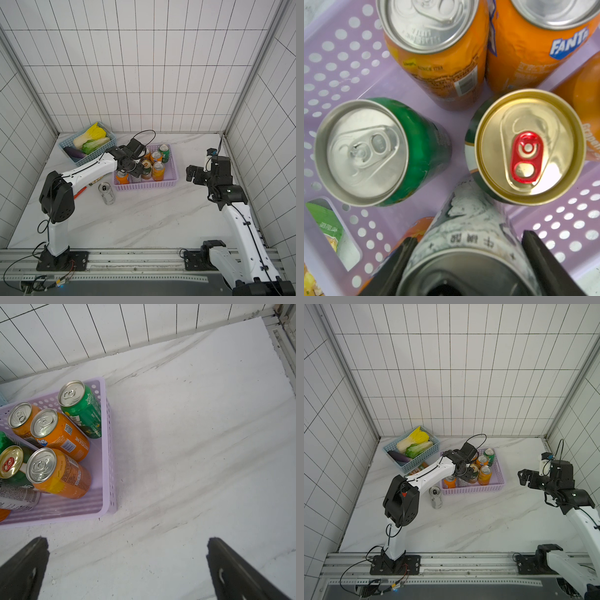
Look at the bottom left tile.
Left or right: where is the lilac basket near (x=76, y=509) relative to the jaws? left
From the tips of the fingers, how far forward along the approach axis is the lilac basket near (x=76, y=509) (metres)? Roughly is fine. 0.19
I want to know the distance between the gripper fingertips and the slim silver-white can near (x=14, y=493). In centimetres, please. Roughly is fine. 31
